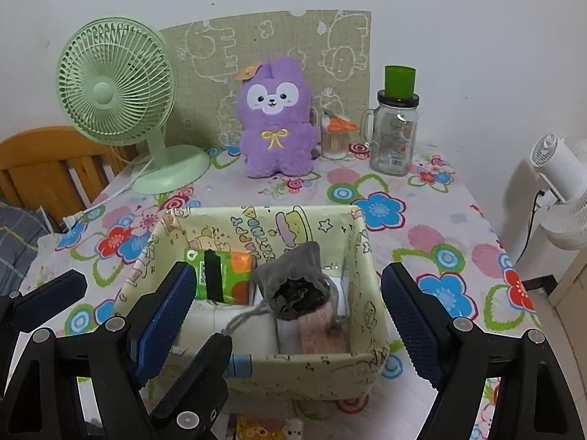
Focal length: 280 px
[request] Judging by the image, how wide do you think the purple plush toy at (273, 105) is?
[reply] 12.2 cm
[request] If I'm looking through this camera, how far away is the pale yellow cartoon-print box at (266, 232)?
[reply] 27.5 cm
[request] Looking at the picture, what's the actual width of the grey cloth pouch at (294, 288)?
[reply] 5.5 cm
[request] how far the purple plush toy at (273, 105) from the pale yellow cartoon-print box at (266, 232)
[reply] 26.5 cm
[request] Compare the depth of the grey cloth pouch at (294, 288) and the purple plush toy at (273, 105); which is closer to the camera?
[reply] the grey cloth pouch
